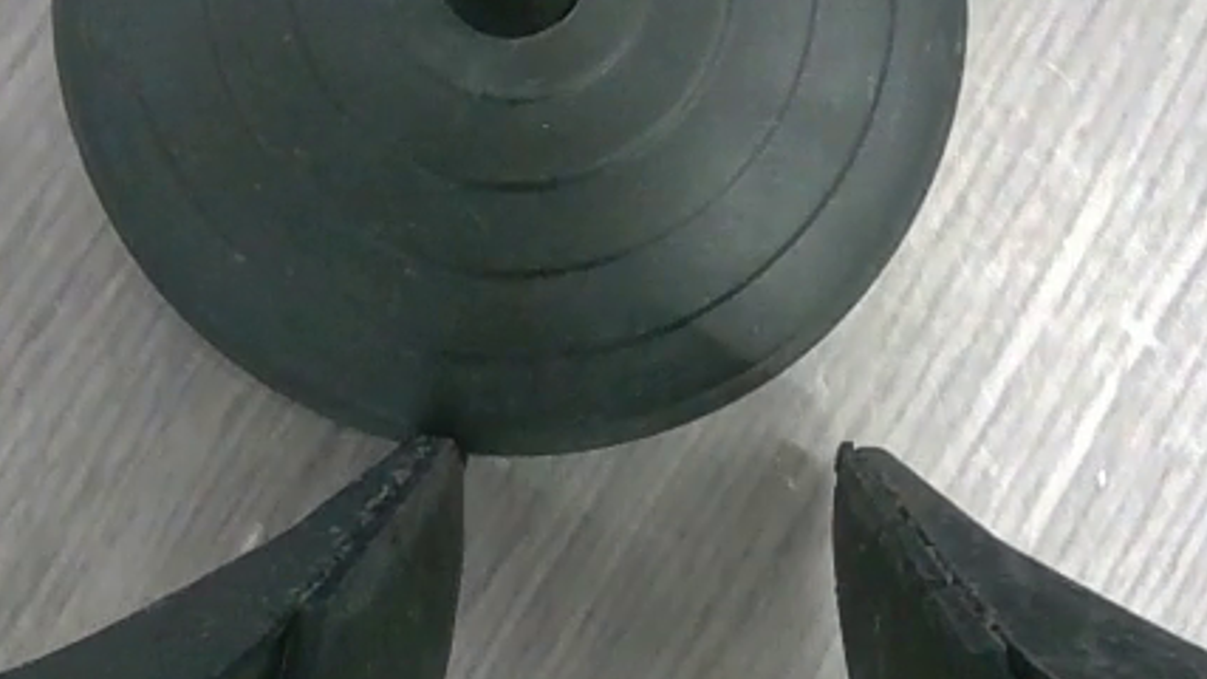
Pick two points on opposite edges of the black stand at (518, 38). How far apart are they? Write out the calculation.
True size ≈ 11.2 cm
Edge pixels: (57, 38), (962, 38)
Size in the image = 962 − 57 = 905 px
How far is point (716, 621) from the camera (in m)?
0.160
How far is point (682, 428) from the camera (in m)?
0.160
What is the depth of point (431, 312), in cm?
14.8
